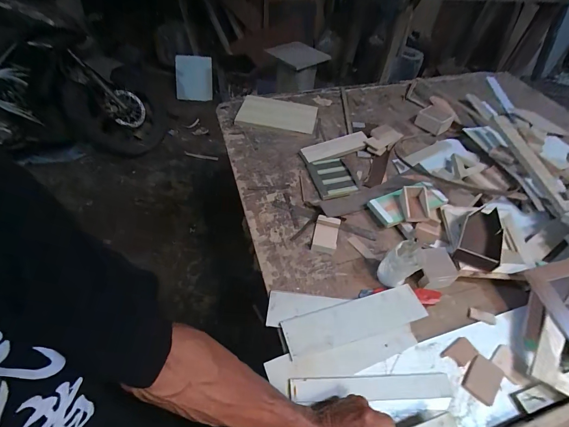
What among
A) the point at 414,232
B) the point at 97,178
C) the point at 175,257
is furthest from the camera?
the point at 97,178

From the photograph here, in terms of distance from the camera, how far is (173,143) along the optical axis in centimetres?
185.1

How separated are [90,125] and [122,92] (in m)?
0.247

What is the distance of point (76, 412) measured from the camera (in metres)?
0.218

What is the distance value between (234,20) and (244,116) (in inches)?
70.91

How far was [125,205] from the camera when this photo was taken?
60.58 inches

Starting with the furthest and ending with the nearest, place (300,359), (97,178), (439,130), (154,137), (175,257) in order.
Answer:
1. (154,137)
2. (97,178)
3. (175,257)
4. (439,130)
5. (300,359)

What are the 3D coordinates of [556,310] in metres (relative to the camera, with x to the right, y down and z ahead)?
(0.465, 0.166, 0.489)

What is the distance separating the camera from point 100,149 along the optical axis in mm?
1600

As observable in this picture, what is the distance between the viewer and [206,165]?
175.8 cm

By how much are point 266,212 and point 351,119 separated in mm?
470

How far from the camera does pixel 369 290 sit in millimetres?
557

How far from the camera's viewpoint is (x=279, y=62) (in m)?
1.840

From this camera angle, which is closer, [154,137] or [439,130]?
[439,130]

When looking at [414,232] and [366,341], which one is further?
[414,232]

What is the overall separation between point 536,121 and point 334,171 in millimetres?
743

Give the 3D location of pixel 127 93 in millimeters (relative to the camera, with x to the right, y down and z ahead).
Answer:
(-878, -669, 1600)

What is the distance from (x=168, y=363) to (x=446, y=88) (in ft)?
4.238

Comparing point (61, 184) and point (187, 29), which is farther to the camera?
point (187, 29)

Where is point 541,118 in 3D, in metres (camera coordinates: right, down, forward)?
(0.853, -0.315, 0.950)

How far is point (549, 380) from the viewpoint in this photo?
444mm

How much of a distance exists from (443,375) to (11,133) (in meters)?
1.951

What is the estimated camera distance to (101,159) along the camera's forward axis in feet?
5.239
